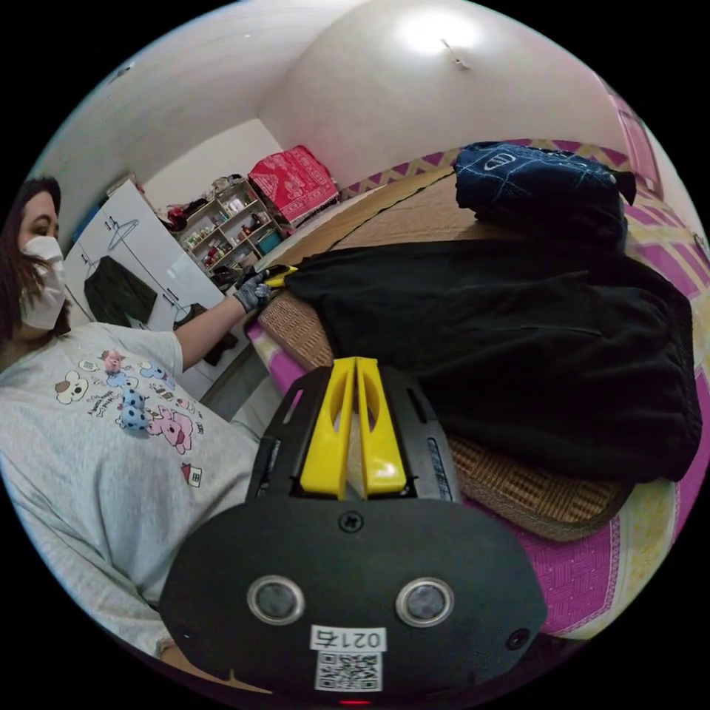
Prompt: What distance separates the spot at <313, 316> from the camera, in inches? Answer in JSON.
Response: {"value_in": 18.2}

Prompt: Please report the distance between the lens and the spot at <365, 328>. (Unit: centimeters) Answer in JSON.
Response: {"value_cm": 32.9}

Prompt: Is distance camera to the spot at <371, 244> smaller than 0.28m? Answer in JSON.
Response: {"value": false}

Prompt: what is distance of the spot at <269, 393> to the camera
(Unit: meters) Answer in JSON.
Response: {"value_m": 0.650}

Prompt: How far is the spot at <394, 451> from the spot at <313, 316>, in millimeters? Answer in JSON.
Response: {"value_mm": 430}

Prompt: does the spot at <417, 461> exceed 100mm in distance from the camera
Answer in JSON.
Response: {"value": false}

